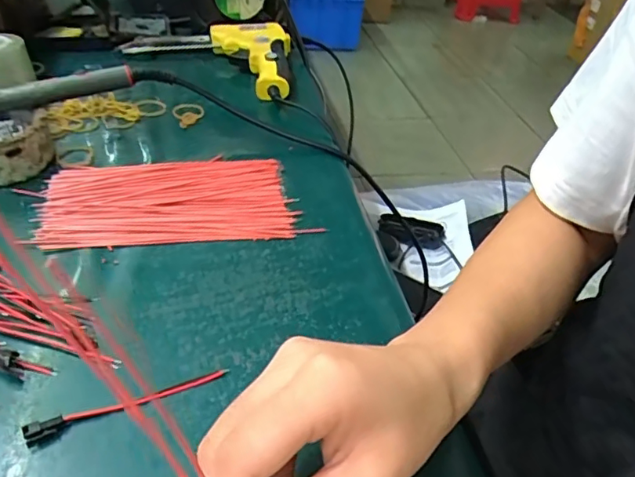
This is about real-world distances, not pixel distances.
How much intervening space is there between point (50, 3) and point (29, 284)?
54.8cm

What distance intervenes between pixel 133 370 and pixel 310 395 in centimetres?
15.5

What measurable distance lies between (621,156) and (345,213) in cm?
19.2

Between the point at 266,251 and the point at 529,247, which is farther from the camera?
the point at 266,251

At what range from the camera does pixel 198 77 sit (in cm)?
66.3

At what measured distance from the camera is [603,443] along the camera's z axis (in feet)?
0.97

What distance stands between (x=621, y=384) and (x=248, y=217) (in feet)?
0.86

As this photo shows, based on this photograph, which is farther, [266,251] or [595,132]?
[266,251]

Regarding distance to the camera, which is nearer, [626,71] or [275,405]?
[275,405]

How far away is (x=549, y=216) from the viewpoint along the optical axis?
355mm

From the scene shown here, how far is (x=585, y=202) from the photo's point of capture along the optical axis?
335mm

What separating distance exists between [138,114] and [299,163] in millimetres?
181

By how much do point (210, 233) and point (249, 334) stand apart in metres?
0.10

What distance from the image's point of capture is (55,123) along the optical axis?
50.6cm

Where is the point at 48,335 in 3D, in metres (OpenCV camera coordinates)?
(-0.158, 0.057, 0.314)

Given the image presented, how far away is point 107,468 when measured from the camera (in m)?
0.26

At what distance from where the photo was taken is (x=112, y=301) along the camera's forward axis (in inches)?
13.40

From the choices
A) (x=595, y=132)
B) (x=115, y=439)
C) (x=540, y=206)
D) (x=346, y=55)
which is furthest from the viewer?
(x=346, y=55)

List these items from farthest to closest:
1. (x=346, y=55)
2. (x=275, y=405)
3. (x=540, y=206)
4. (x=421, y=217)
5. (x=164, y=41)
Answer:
(x=346, y=55) > (x=421, y=217) > (x=164, y=41) > (x=540, y=206) > (x=275, y=405)

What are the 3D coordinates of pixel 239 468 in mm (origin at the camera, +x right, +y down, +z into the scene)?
(-26, 75, 175)

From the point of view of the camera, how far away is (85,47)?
26.93 inches

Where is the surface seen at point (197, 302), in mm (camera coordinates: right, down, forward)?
(-77, 41, 345)

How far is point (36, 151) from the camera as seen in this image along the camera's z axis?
17.29 inches
